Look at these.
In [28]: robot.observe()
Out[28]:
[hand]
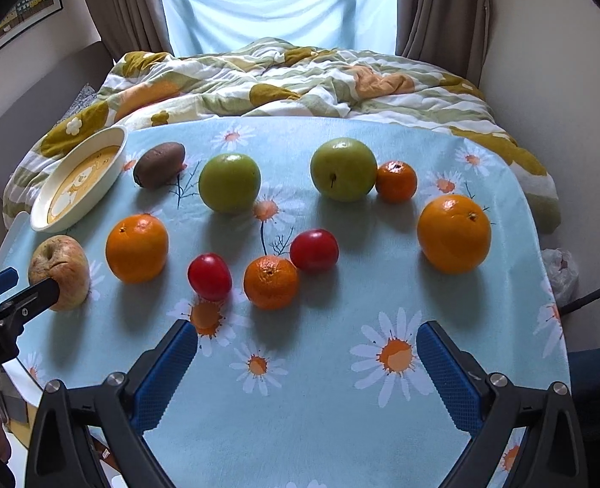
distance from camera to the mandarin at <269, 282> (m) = 0.153
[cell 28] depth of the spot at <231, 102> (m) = 0.650
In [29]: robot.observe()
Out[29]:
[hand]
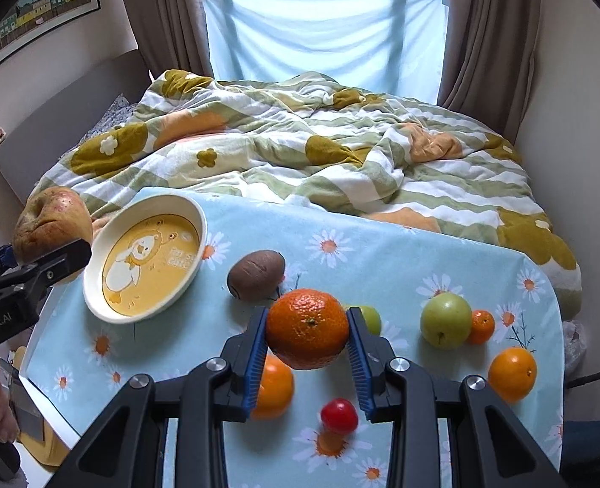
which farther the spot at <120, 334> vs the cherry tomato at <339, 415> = spot at <120, 334>
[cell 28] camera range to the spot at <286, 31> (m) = 1.064
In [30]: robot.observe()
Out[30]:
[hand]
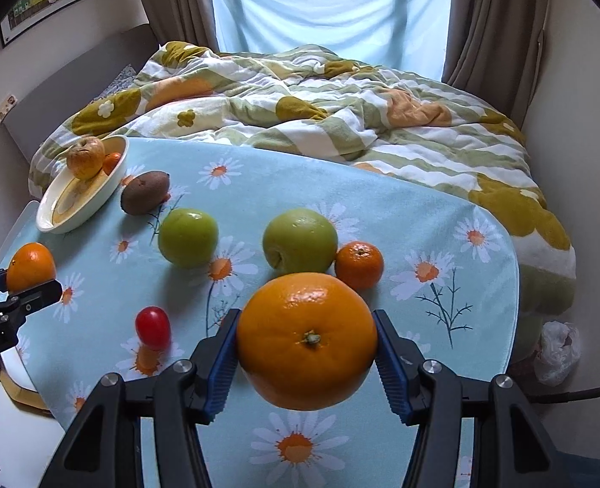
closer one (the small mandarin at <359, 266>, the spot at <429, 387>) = spot at <429, 387>
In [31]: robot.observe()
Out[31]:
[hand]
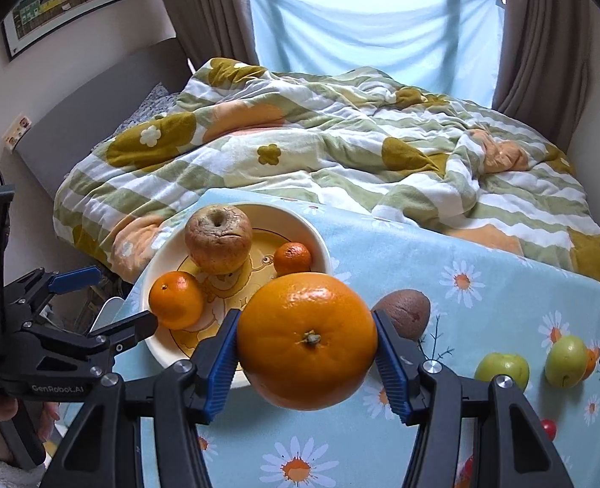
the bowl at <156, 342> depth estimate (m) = 0.206
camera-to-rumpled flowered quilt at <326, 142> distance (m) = 0.643
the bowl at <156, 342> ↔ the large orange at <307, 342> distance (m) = 0.194
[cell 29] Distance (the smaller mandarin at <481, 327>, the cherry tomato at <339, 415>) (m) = 0.160
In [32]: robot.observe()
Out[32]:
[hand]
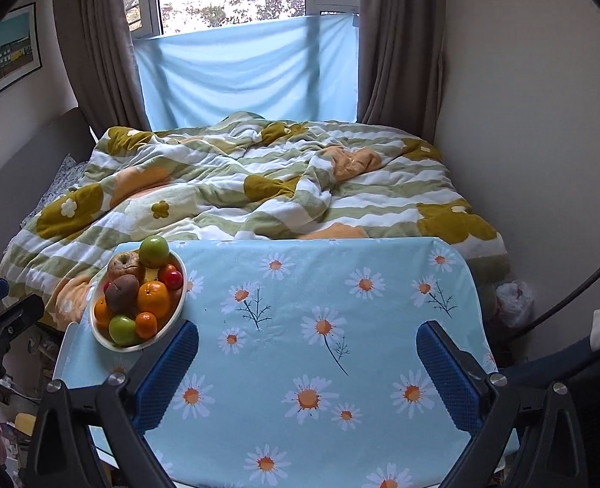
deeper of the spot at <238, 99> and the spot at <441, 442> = spot at <238, 99>
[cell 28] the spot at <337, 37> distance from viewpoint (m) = 1.057
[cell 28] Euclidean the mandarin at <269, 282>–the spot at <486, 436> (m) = 0.134
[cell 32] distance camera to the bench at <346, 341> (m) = 0.328
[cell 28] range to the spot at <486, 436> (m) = 0.039
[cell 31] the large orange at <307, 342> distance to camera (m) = 0.081
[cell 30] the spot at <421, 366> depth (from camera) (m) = 0.070
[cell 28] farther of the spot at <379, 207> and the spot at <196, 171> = spot at <196, 171>
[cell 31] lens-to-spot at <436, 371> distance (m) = 0.066
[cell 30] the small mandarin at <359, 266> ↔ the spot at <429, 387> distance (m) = 0.115
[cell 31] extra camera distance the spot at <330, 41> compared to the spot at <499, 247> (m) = 0.656
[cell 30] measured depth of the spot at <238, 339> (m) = 0.094
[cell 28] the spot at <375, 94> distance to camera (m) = 0.667
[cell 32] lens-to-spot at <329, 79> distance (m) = 1.266
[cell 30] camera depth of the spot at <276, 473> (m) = 0.122
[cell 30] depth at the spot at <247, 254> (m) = 0.221
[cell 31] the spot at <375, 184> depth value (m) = 0.590
